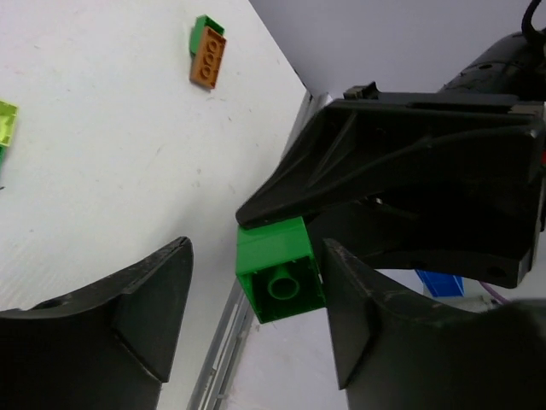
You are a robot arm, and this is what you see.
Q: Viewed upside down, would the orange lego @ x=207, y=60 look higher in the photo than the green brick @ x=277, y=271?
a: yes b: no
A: b: no
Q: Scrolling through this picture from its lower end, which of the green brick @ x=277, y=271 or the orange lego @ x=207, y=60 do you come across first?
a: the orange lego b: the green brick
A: b: the green brick
